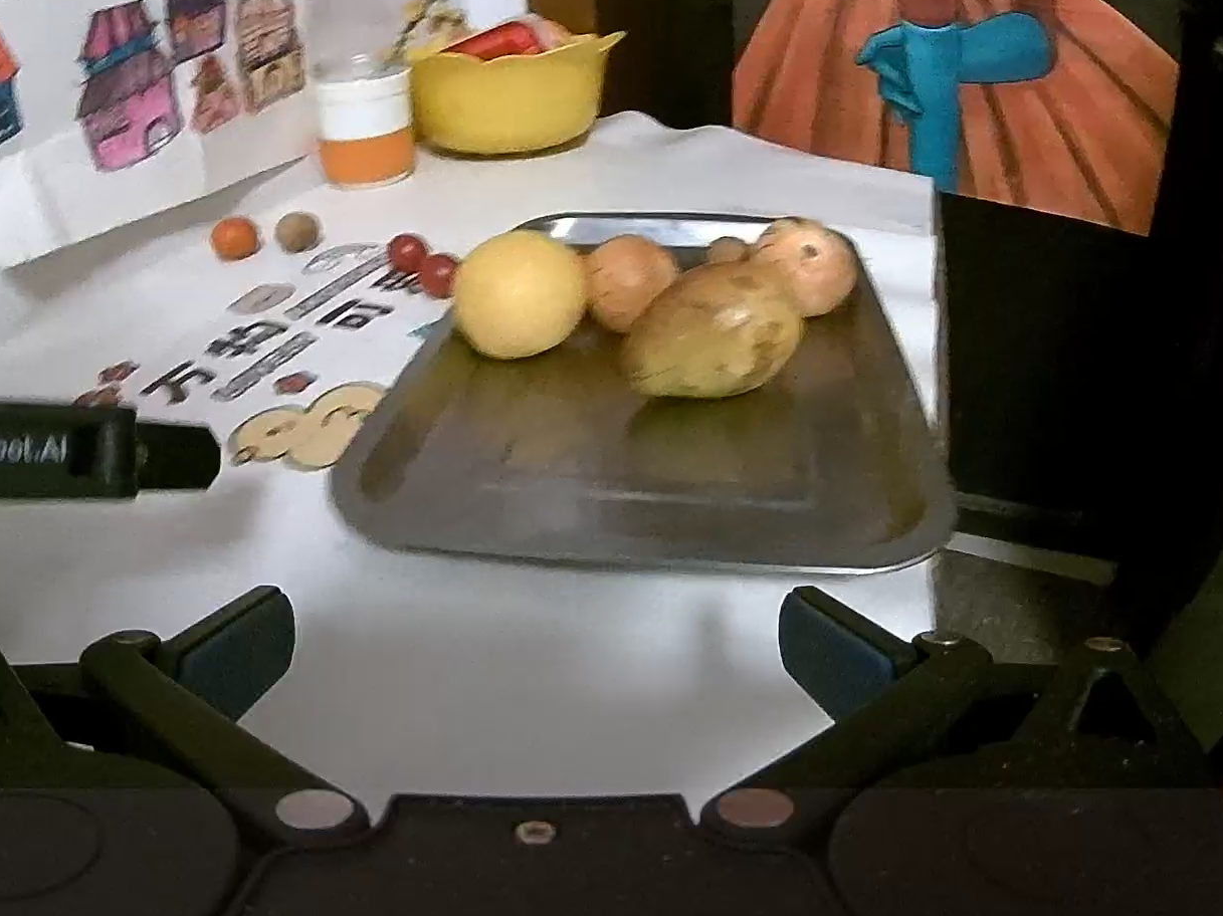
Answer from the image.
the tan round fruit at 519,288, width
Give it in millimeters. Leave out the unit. 57
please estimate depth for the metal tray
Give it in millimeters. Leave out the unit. 270
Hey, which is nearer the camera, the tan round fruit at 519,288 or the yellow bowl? tan round fruit
